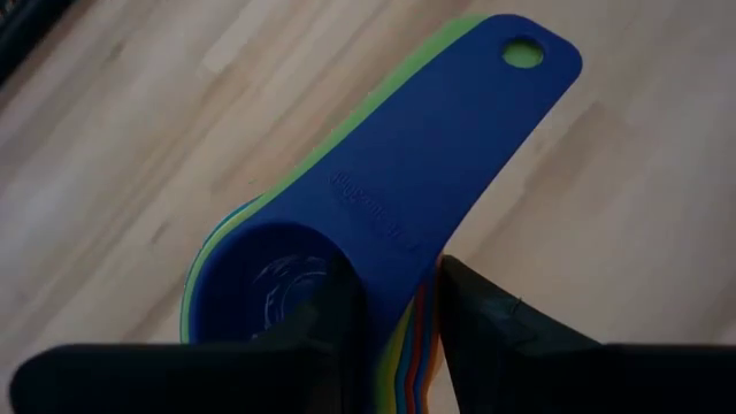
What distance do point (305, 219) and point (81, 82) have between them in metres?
0.329

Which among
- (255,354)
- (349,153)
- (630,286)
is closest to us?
(255,354)

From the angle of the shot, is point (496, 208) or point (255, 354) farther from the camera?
point (496, 208)

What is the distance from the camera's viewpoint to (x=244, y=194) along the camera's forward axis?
273 mm

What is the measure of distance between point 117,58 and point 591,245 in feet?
1.263

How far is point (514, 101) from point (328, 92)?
20.3 cm

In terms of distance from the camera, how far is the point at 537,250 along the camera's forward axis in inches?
9.43

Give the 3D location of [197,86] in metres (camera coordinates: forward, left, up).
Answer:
(0.290, 0.136, 0.097)

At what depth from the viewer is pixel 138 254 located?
10.98 inches

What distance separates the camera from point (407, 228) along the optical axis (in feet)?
0.288

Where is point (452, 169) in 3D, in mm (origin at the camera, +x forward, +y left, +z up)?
(89, -20, 10)

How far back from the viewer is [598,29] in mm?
251

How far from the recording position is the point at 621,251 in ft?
0.762

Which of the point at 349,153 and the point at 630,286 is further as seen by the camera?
the point at 630,286

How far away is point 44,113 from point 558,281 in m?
0.417

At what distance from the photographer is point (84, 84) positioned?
30.5cm

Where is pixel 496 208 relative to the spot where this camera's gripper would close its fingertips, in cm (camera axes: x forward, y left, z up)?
(13.7, -7.3, 2.0)

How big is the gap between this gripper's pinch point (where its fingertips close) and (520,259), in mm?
157

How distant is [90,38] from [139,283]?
212mm

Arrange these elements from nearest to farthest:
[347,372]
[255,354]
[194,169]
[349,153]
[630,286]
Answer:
[255,354] < [347,372] < [349,153] < [630,286] < [194,169]

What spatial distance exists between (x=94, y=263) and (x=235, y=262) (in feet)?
0.824

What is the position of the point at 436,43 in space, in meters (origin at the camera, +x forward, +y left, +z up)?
(0.095, -0.017, 0.043)

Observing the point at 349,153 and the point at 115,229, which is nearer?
the point at 349,153

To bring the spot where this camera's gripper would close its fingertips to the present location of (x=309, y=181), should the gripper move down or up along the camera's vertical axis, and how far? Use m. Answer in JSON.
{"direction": "up", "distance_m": 0.026}

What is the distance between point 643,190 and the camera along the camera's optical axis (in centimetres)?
23.5

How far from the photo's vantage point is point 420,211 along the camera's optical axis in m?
0.088

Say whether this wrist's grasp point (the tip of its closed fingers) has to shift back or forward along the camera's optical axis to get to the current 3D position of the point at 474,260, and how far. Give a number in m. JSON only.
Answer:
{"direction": "forward", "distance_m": 0.135}
